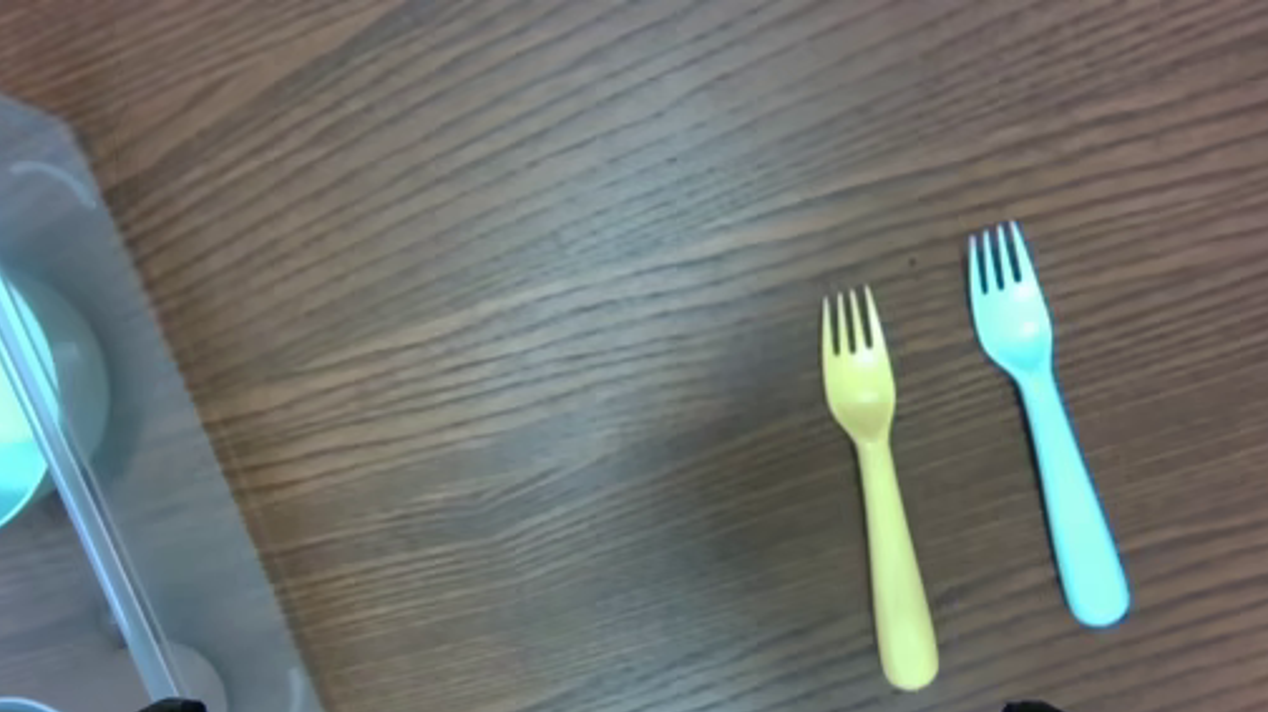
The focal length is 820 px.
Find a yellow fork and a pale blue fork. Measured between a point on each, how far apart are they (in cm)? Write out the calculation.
Yellow fork: pixel (861, 398), depth ≈ 30.9 cm
Pale blue fork: pixel (1007, 298), depth ≈ 29.7 cm
Gap in the image plane ≈ 6.2 cm
Depth gap = 30.9 − 29.7 = 1.2 cm
Distance = √(gap in the image plane² + depth gap²) = √(6.2² + 1.2²) = 6.3 cm
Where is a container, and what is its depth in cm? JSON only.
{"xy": [119, 577], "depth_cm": 25.7}
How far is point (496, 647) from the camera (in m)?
0.35
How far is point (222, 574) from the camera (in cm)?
32.7
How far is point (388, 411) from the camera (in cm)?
34.1
